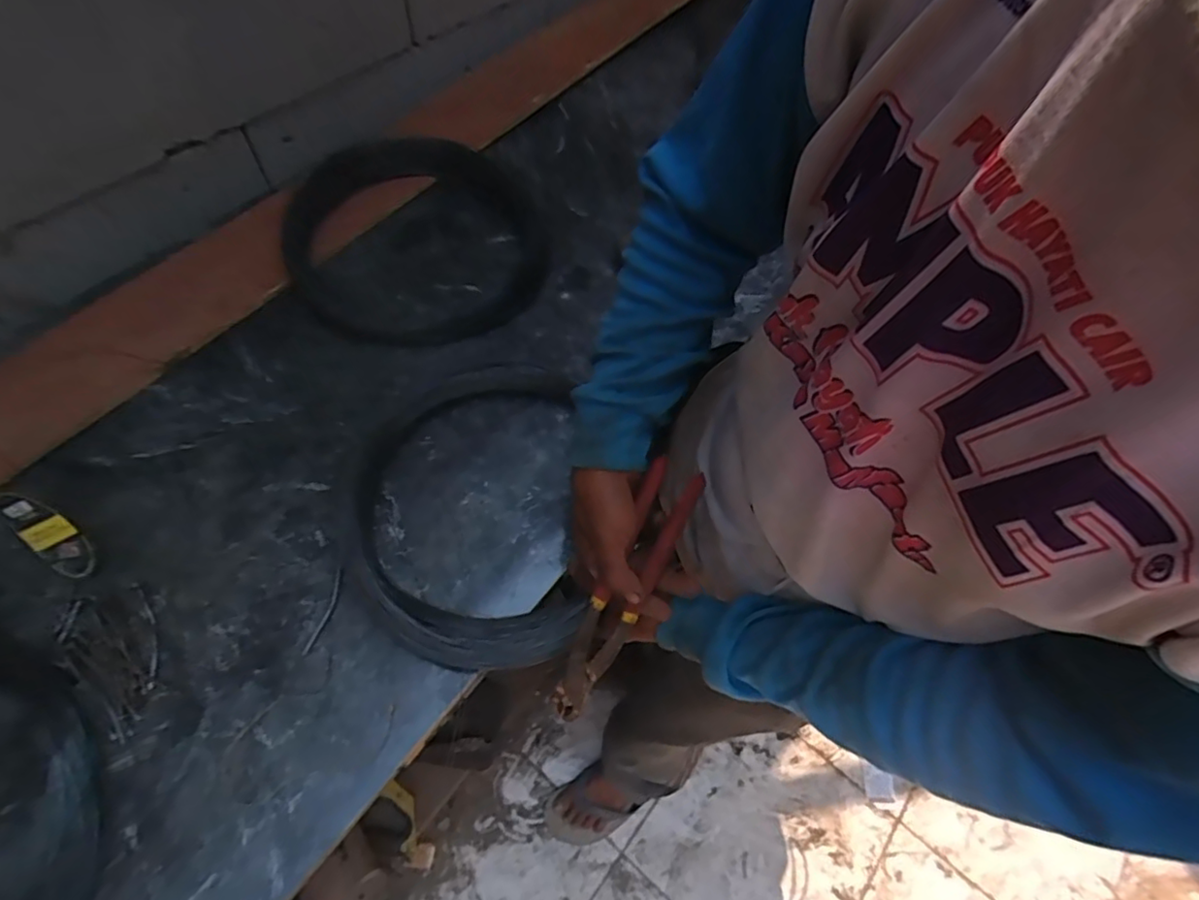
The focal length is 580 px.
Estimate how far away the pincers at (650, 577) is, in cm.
45.9
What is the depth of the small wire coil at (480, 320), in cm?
70.5
